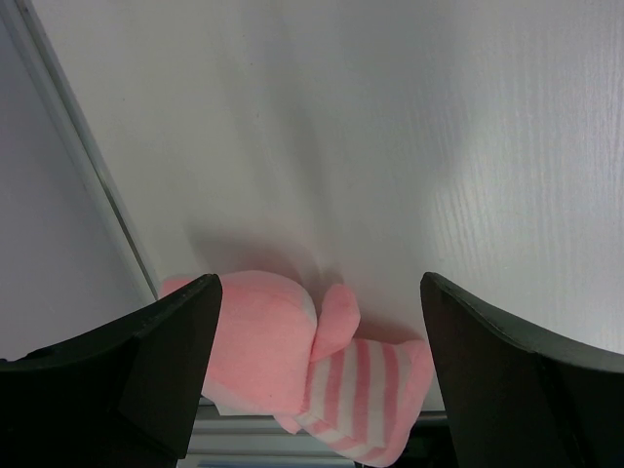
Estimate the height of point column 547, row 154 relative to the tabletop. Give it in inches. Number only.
0.0
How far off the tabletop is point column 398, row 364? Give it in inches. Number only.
1.6
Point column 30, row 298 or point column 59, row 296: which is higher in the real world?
point column 30, row 298
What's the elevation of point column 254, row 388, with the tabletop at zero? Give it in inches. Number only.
3.3
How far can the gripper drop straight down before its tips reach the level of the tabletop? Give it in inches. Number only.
4.7
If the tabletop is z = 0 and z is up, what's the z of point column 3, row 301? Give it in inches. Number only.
2.7
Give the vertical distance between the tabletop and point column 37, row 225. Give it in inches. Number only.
0.7
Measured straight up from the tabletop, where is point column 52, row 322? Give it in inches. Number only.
1.8
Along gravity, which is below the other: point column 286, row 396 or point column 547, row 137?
point column 547, row 137
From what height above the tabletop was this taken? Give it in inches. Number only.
9.7
